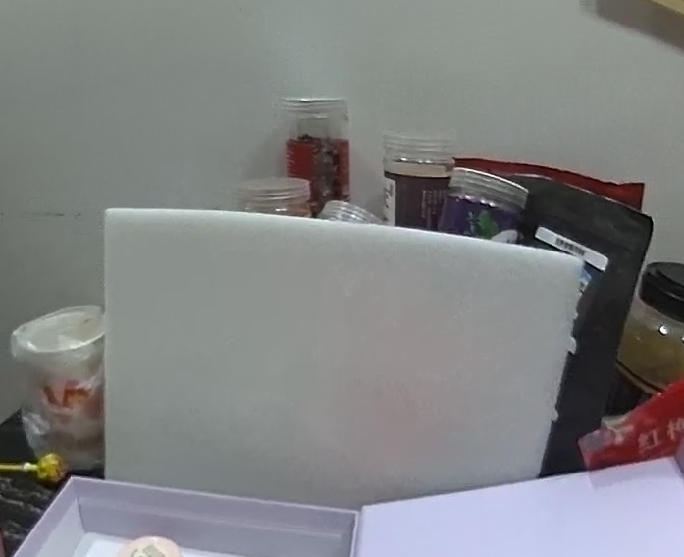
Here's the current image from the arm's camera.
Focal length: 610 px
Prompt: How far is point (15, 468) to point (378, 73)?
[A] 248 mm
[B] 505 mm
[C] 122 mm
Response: B

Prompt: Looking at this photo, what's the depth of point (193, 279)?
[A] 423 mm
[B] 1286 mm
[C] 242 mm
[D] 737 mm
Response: A

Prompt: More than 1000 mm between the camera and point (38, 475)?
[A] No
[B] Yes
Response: A

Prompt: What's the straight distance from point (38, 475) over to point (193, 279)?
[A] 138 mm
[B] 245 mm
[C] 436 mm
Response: B

